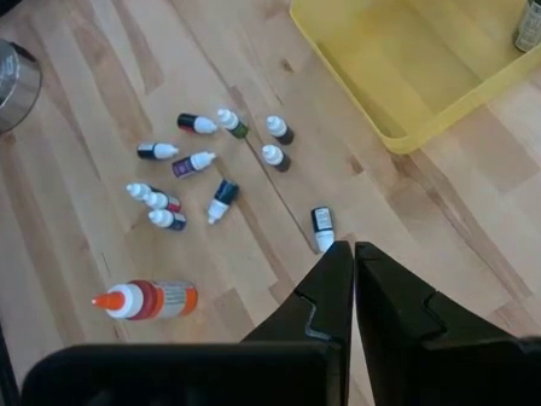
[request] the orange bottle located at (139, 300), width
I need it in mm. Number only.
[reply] 32
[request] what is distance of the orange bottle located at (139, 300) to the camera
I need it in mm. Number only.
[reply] 327
